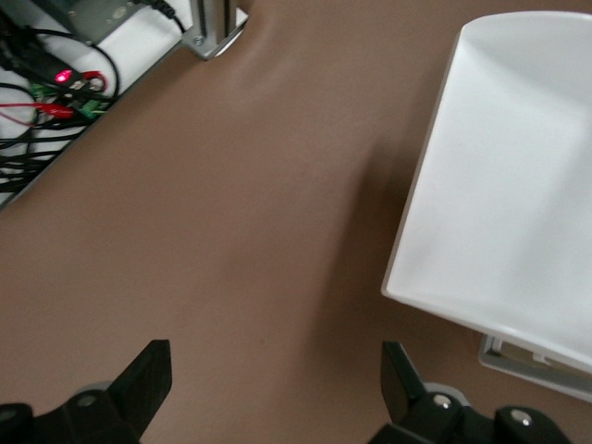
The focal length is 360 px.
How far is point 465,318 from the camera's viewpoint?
0.885ft

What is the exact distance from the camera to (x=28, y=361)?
0.35 m

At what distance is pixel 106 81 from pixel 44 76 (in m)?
0.06

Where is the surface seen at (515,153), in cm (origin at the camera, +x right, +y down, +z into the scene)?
(19.3, -6.5, 31.6)

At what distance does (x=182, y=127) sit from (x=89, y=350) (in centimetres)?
25.8

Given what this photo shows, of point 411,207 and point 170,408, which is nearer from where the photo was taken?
point 411,207

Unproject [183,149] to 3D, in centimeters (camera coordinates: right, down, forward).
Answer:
(-13.2, -8.8, 41.1)

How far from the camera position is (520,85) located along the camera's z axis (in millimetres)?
326

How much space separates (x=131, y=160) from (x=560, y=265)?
1.418 feet

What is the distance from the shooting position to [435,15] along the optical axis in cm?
50.6

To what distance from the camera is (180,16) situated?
44.3 cm

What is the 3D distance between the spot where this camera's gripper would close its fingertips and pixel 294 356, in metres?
0.24

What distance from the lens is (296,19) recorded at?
466 millimetres

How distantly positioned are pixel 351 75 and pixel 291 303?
30.0 cm

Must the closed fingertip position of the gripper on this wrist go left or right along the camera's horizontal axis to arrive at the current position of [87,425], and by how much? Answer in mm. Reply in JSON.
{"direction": "left", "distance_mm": 47}

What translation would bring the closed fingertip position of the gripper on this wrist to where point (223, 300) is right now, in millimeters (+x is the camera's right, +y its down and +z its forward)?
(-72, 18, 225)

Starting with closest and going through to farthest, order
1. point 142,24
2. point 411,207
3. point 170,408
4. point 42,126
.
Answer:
point 411,207, point 170,408, point 42,126, point 142,24

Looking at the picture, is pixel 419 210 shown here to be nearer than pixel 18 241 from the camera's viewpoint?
Yes

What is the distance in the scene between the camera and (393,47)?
0.48 m

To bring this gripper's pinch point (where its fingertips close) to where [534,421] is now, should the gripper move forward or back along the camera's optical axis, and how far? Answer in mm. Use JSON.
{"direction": "back", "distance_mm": 70}

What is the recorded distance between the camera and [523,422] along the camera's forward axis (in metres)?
0.09

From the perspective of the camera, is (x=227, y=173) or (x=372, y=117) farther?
(x=372, y=117)

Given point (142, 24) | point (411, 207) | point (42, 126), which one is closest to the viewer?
point (411, 207)

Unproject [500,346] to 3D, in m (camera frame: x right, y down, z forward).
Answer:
(0.229, 0.137, 0.403)

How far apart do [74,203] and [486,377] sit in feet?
1.67

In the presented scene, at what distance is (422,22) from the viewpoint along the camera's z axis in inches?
19.66

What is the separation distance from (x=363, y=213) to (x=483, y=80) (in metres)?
0.18
